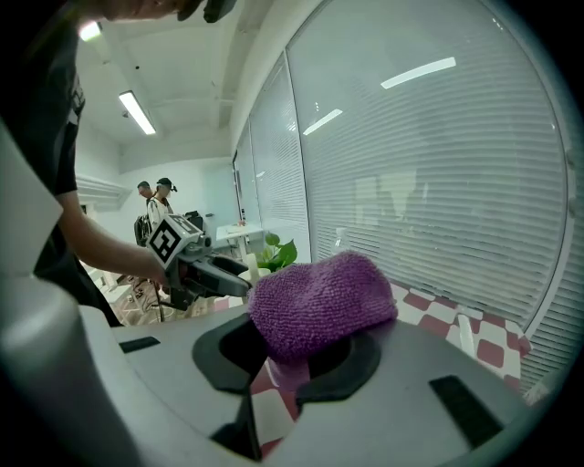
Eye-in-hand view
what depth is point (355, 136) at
~0.49 metres
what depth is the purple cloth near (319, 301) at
~0.06 metres
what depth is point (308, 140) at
~0.74 metres
